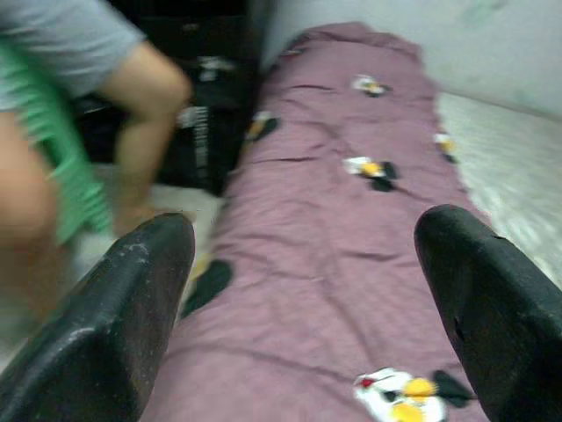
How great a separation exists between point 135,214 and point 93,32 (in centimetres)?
44.6

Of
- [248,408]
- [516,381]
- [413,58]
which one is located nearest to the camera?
[516,381]

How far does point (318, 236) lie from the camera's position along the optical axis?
574 mm

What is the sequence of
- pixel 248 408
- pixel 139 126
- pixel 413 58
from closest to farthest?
1. pixel 248 408
2. pixel 139 126
3. pixel 413 58

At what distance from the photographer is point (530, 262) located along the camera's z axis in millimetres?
67

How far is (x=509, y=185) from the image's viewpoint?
0.888 metres

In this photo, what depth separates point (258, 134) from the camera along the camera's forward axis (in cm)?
85.9

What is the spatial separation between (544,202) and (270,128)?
0.691 metres

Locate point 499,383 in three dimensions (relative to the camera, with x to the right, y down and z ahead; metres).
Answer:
(0.040, 0.032, 0.066)

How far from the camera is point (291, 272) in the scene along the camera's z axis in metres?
0.510

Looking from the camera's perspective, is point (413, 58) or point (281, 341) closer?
point (281, 341)

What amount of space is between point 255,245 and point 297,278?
8.5cm

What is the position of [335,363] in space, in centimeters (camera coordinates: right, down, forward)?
(6.1, 17.9, 41.9)

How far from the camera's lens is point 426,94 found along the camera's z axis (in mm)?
1135

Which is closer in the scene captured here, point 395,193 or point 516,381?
point 516,381

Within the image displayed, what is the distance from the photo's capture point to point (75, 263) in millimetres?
933

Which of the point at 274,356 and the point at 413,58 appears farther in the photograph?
the point at 413,58

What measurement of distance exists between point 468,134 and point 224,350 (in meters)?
1.002

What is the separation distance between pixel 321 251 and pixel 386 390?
0.210 m

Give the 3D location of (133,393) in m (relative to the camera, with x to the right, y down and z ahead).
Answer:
(-0.028, 0.033, 0.065)

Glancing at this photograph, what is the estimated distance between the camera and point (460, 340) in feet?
0.261

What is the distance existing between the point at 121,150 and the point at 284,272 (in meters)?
0.577

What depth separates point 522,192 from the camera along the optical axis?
0.877 meters
